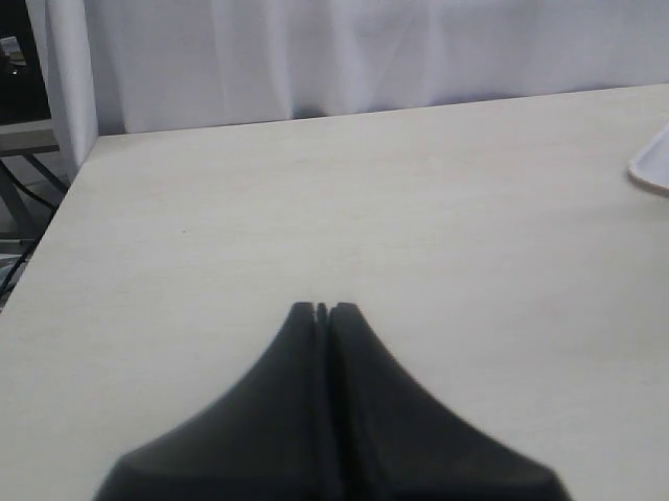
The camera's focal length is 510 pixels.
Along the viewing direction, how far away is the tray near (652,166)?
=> Looks like 48.7 cm.
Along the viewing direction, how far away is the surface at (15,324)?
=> Looks like 39.5 cm.
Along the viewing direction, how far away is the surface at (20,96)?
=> Looks like 72.2 cm.
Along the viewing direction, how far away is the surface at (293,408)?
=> Looks like 7.2 cm.
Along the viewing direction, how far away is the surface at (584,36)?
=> Looks like 64.2 cm.
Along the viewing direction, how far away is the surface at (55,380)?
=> Looks like 34.7 cm.
